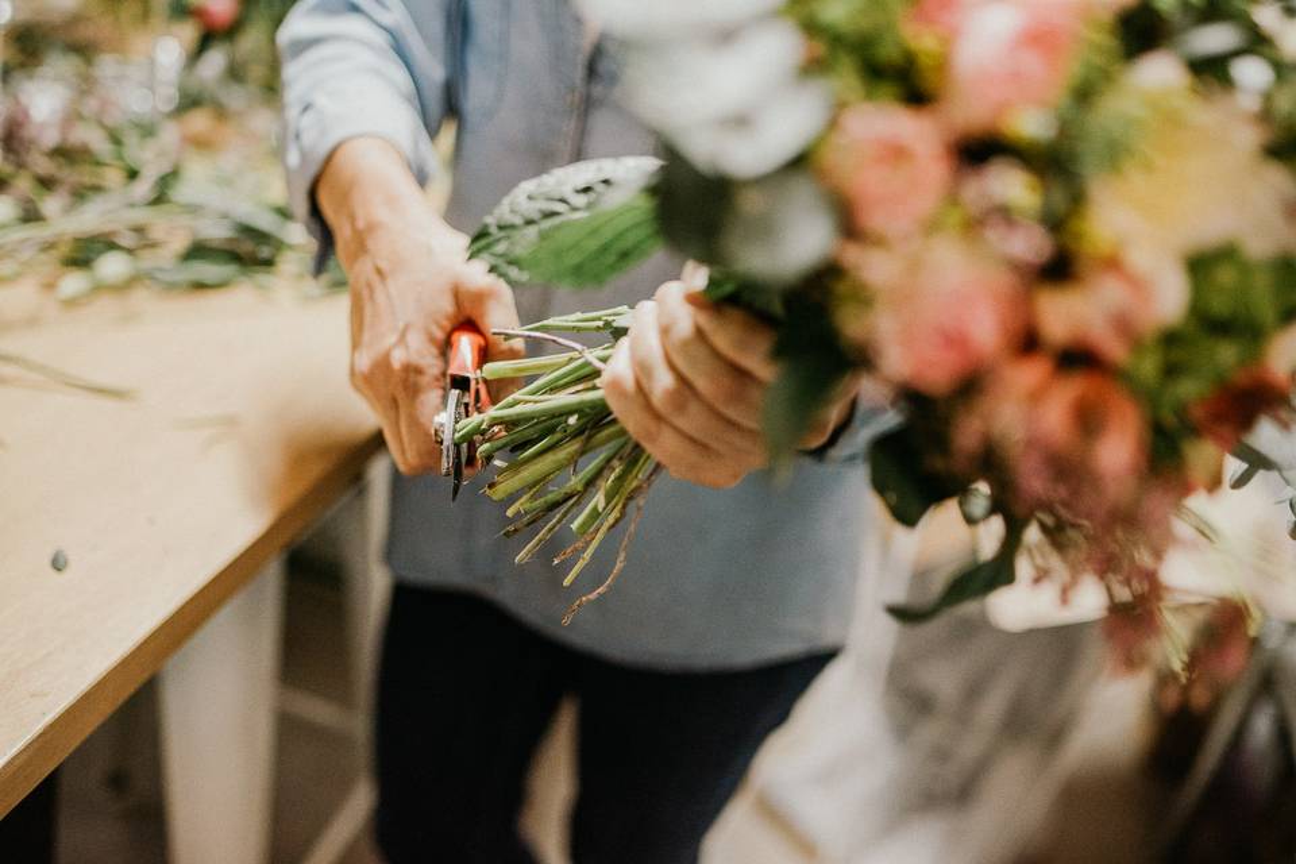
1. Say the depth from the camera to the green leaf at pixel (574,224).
I'd estimate 52.6 cm.
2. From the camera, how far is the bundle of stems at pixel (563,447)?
The camera is 59.9 cm from the bundle of stems at pixel (563,447).
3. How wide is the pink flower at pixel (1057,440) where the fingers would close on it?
Best guess: 6.0 cm.
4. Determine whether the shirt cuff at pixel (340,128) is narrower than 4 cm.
No.
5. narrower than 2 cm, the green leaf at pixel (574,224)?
No.
